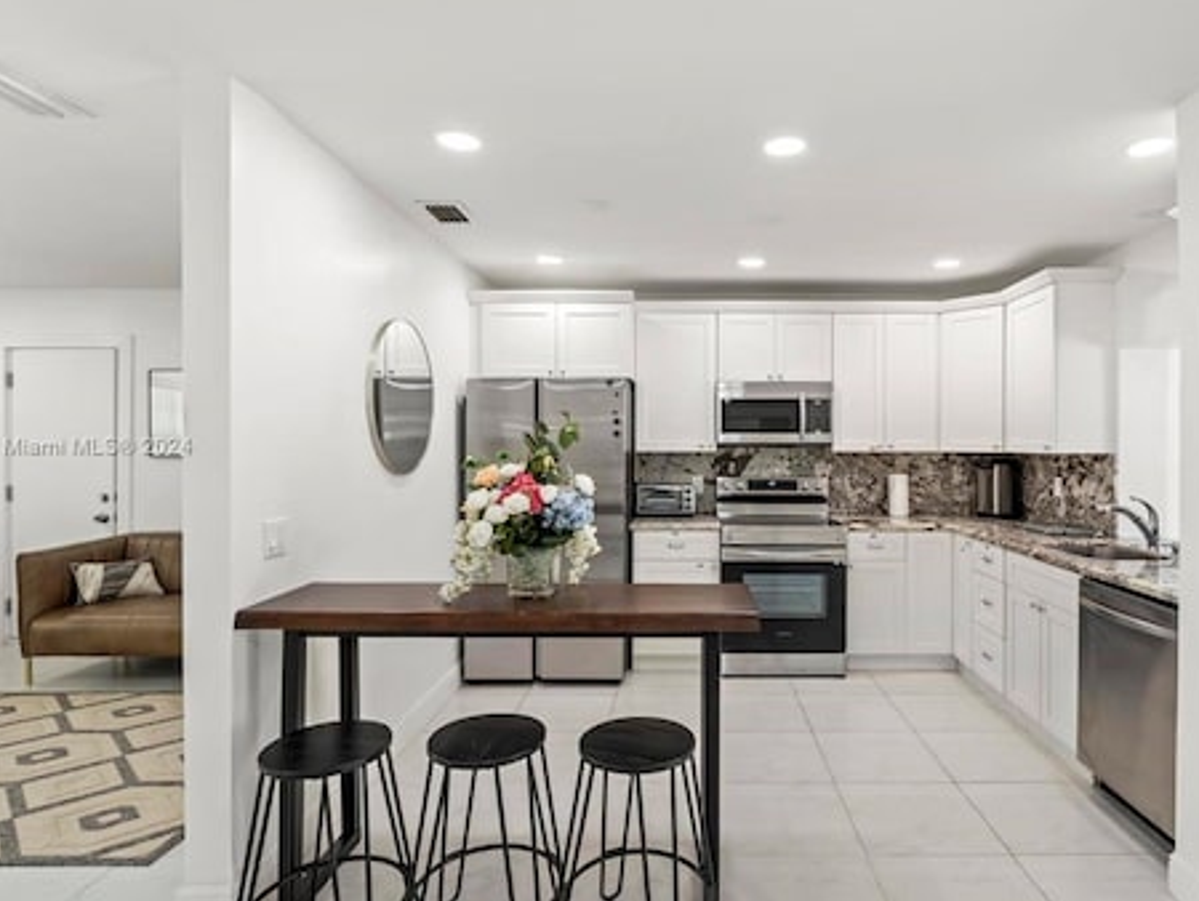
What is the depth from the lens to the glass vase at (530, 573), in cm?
255.9
